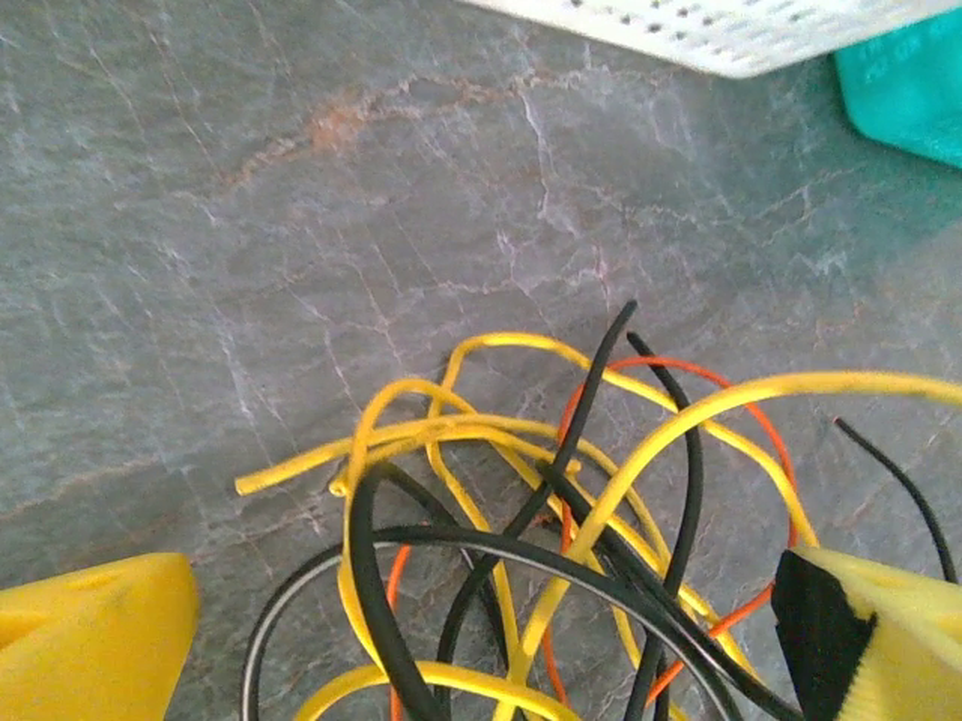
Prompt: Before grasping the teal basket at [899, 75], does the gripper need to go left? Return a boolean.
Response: False

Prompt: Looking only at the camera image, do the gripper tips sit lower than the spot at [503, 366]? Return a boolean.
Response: True

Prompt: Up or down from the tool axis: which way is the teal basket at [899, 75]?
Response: up

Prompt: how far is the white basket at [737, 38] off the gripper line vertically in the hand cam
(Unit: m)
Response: up 0.083

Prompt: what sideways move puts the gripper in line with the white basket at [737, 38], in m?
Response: right 0.079

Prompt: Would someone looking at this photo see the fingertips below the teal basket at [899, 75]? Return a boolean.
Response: True

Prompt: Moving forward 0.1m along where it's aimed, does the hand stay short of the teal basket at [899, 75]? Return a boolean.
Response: True

